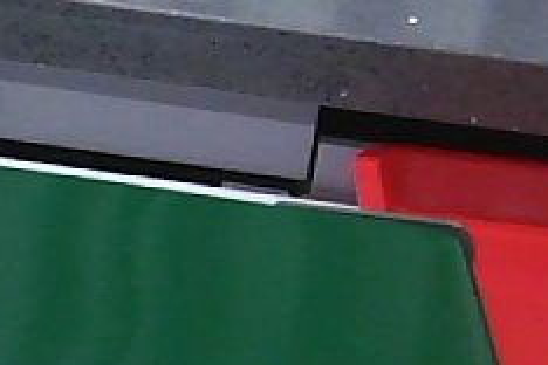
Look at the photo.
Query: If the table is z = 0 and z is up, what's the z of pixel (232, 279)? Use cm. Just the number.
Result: 5.7
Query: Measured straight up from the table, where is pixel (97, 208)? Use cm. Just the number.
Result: 5.4
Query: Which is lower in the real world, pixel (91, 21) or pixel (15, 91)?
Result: pixel (15, 91)
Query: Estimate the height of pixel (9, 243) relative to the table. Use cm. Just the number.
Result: 5.7
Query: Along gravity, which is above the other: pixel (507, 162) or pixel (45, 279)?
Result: pixel (45, 279)
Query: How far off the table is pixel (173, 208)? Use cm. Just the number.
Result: 5.3
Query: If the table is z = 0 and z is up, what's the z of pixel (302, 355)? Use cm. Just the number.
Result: 6.1
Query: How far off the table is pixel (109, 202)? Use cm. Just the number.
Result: 5.3
